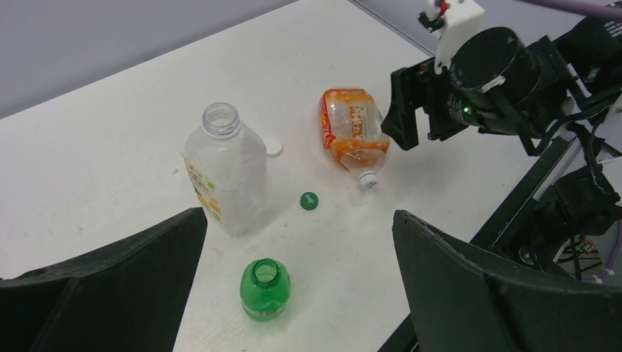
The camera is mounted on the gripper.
If this photo were mirrored by mistake, on which side of the white cap near <368, 179> would the green bottle near <264, 285> appear, left or right?
Right.

The white cap near <368, 179> is not as close as the green bottle near <264, 285> to which side edge of the photo, left or right?
Left.

If an ultrasonic sensor beside the lens pinged both, which echo would return last: the green bottle near <264, 285> or the white cap near <368, 179>?
The white cap.

